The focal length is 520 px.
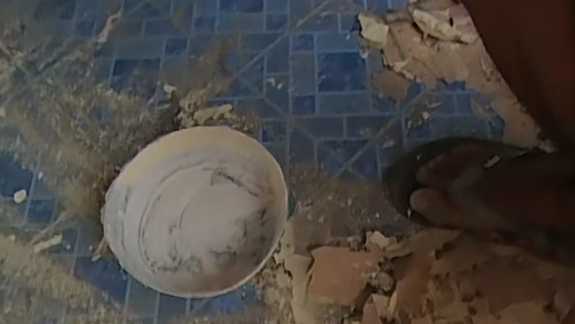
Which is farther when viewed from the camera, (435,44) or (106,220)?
(435,44)

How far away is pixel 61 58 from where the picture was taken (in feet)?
2.453

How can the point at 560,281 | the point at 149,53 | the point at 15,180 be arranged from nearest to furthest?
the point at 560,281, the point at 15,180, the point at 149,53

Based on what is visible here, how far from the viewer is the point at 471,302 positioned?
541mm

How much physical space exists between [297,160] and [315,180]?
0.036m

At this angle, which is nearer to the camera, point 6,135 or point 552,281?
point 552,281

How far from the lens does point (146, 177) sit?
0.604 m

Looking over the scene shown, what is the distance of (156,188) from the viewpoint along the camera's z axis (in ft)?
2.036

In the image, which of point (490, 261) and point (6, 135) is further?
point (6, 135)

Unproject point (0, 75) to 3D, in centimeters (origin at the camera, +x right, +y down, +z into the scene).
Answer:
(-41.4, -12.4, 74.6)

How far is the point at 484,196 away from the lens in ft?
1.869

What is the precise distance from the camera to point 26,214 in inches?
25.14

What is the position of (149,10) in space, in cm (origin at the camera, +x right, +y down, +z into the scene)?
(-20.9, -23.1, 78.8)

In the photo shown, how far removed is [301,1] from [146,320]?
496mm

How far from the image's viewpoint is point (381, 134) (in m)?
0.656

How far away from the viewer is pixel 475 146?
0.614m

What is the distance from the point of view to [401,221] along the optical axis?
60.1cm

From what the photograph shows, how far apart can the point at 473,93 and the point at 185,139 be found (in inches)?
14.69

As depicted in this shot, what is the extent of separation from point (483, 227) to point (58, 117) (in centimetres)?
55.9

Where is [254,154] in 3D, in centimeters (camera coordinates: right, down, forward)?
(-3.8, -0.8, 59.1)

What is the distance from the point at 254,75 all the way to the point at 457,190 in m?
0.306

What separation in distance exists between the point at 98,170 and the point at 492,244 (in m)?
0.479

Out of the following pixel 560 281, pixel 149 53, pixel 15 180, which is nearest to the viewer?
pixel 560 281
